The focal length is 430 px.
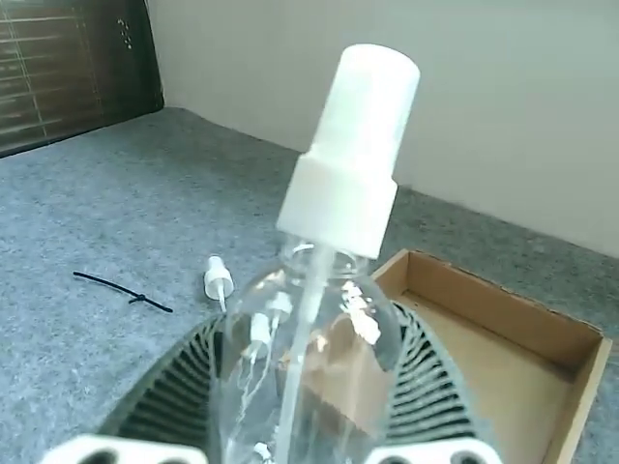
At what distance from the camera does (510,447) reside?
0.26 m

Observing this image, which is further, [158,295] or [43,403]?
[158,295]

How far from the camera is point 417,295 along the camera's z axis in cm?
37.1

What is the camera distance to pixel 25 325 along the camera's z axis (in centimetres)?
33.6

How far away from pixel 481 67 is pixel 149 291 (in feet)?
1.22

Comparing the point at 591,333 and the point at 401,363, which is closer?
the point at 401,363

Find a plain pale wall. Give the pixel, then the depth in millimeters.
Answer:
(542,105), 408 millimeters

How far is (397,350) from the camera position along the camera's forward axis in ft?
0.29

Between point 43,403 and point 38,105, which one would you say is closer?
point 43,403

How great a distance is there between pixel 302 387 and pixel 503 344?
0.28m

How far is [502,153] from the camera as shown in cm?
44.8

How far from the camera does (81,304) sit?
1.168 ft

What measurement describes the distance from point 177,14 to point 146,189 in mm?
297

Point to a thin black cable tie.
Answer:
(125,291)

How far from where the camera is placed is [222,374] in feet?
0.30

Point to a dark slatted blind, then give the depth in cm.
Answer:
(69, 69), 61.9 cm

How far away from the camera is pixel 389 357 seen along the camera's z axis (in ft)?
0.29

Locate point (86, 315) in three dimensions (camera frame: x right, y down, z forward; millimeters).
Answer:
(-185, 66, 345)

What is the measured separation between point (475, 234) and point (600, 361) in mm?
201

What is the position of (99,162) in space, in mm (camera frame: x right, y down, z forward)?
(-287, -90, 566)
